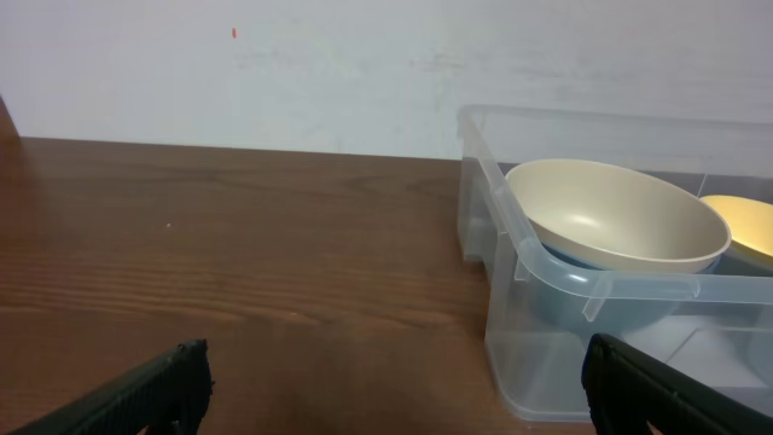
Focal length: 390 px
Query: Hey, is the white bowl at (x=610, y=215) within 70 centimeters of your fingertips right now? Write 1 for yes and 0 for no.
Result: 1
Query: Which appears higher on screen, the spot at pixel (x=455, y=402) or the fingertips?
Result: the fingertips
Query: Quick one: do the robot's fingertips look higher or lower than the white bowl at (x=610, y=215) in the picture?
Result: lower
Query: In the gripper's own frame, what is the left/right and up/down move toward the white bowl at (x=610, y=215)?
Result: right 21.2 centimeters and down 9.0 centimeters
